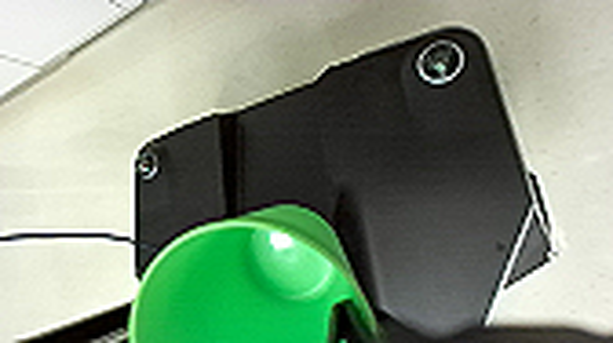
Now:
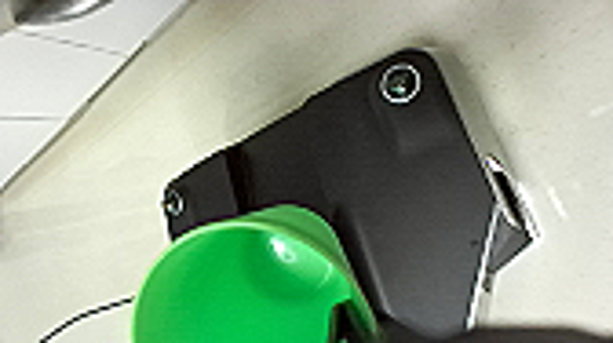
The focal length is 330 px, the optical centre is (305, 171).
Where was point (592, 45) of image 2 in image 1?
out of view
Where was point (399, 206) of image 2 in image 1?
[417, 196]
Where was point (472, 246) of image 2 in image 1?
[498, 250]
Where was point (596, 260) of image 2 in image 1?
[594, 299]
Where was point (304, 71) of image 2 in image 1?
[316, 58]
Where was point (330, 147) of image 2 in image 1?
[346, 123]
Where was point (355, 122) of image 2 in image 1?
[380, 98]
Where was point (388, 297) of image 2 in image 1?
[390, 295]
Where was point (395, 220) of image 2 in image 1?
[410, 212]
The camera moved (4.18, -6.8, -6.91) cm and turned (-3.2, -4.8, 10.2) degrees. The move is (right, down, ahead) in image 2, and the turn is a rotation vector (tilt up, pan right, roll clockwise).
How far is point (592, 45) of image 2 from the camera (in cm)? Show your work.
Same point in image 1: out of view, so can't triangulate
Depth ≈ 57.6 cm
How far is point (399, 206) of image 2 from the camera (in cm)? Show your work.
Same point in image 1: (417, 196)
Lens distortion: small
Without the rotation = (417, 196) rotated by (3.2, 4.8, -10.2) degrees = (450, 155)
Disparity in x = 450 - 399 = 51 px
Pixels from centre = 450 - 305 = 145 px
Depth = (focal length · move right - pixels from centre · move ahead) / disparity = (330 · 4.18 - 145 · (-6.91)) / 51 = (1379.4 - (-1001.95)) / 51 = 2381.35 / 51 = 46.7 cm
